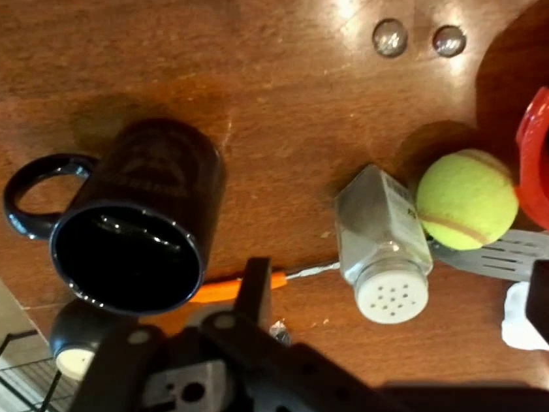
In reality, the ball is 6 centimetres wide.
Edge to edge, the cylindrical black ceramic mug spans 10 centimetres.
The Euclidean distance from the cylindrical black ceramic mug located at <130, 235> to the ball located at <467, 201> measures 21 centimetres.
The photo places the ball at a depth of 28 centimetres.
